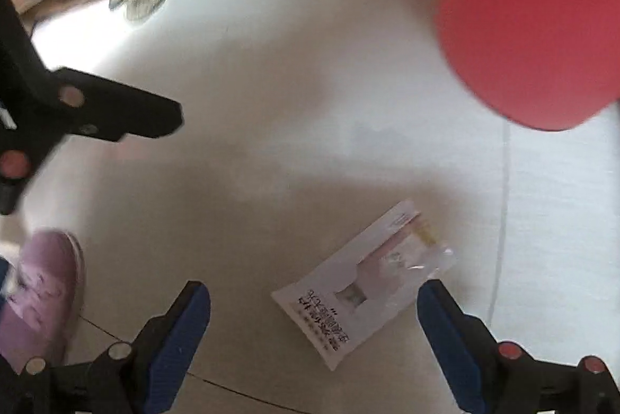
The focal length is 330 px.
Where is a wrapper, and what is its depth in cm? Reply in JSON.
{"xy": [362, 287], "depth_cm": 19.4}
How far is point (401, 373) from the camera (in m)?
0.178
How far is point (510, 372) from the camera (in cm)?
6.0
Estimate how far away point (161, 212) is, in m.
0.242
